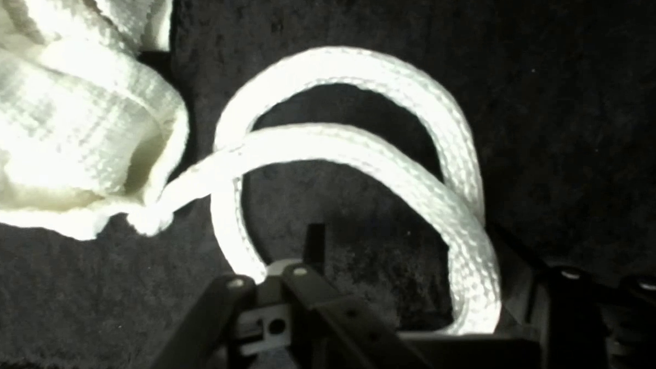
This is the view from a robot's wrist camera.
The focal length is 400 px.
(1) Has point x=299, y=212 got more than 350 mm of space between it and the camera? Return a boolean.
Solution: false
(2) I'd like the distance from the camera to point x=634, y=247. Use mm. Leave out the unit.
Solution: 151
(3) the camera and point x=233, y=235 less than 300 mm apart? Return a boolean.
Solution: true
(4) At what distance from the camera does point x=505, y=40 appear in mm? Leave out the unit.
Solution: 141
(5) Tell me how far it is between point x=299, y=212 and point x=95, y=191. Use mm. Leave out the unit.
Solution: 81
